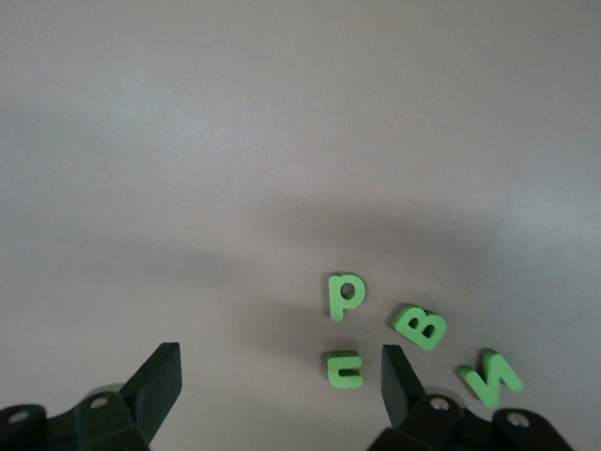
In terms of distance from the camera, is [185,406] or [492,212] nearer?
[492,212]

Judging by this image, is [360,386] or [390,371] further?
[360,386]

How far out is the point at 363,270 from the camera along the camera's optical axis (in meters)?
0.251

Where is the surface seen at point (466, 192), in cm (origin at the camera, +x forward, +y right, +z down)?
(24.2, 10.9, -2.5)

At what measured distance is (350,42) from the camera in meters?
0.232

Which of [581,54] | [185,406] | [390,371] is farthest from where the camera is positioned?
[185,406]

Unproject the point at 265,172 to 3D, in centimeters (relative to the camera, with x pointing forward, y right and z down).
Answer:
(24.4, -2.6, -3.8)

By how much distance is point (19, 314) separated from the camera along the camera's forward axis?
0.263 meters

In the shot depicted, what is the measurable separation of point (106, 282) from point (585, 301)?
334 mm

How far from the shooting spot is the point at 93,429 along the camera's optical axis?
92 millimetres

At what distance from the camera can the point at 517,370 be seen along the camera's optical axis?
0.256m

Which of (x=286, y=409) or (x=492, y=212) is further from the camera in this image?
(x=286, y=409)

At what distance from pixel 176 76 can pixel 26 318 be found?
0.205 meters

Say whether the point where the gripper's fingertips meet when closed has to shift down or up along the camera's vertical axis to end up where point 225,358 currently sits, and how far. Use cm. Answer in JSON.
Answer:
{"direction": "down", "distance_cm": 3.1}

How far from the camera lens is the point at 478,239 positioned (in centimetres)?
24.5

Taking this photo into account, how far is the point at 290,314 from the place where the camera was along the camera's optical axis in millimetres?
256

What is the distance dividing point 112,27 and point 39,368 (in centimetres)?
24.7

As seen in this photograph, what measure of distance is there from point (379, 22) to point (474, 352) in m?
0.232

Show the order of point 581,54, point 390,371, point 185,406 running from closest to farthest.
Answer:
point 390,371 → point 581,54 → point 185,406

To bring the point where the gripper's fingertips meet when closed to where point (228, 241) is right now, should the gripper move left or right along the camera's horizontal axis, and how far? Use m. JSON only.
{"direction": "left", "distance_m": 0.041}

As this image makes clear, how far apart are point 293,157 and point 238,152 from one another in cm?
3.7

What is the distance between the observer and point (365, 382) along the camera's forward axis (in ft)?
0.857

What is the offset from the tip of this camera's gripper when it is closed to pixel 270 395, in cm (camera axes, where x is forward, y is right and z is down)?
(10.0, -1.3, 5.9)

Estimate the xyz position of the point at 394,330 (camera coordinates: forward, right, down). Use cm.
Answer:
(25.6, 6.4, 7.1)

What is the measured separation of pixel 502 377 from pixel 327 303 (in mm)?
131

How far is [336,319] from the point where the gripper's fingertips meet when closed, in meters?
0.092

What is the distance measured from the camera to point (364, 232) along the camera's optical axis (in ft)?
0.812
